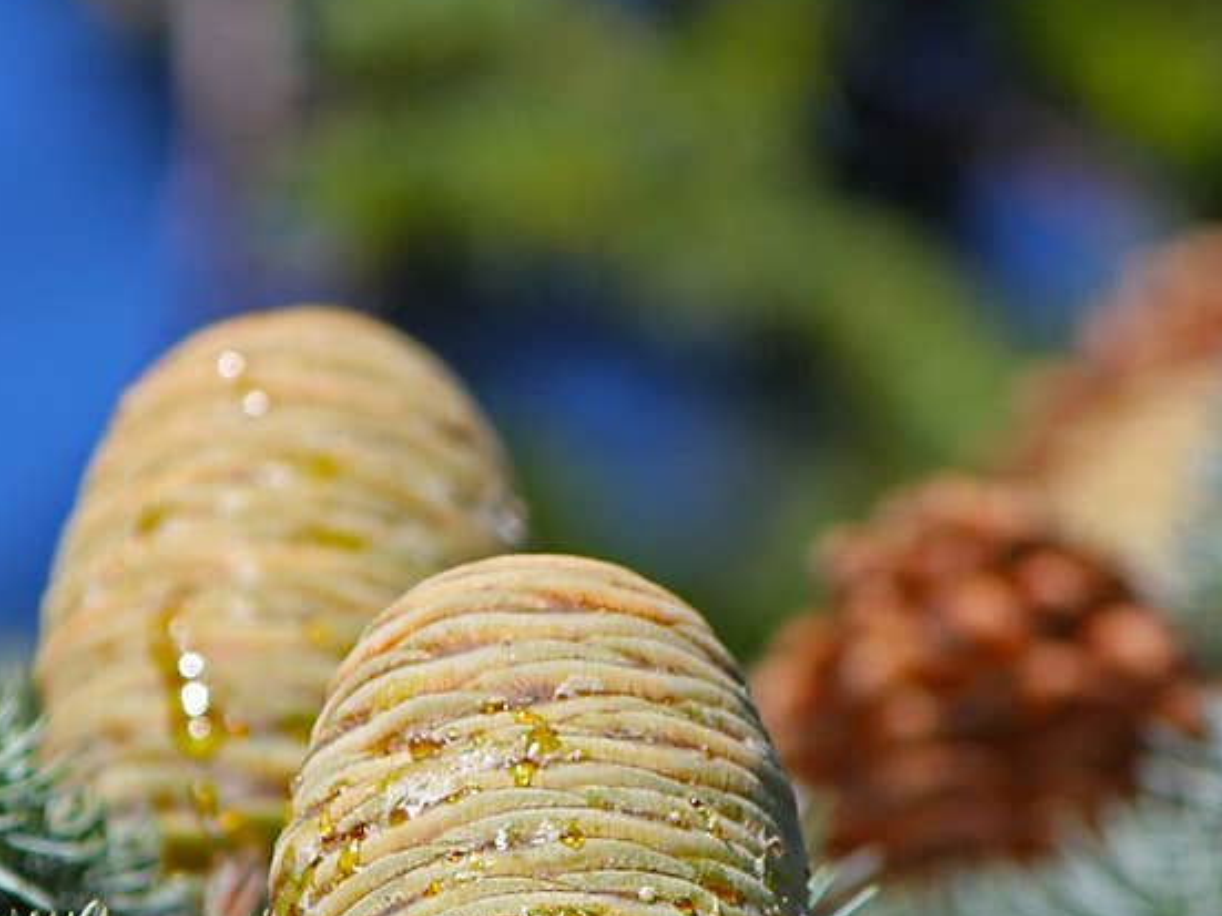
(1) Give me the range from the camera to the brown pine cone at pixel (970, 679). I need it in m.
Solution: about 0.672 m
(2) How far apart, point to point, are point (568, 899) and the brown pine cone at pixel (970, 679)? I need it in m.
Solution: about 0.278 m
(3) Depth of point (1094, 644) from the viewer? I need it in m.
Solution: about 0.675 m
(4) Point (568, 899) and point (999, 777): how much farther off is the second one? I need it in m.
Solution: about 0.266 m
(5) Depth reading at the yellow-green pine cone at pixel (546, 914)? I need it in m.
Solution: about 0.406 m
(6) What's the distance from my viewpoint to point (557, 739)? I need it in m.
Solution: about 0.413 m
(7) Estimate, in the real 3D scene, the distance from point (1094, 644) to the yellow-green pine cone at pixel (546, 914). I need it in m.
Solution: about 0.287 m
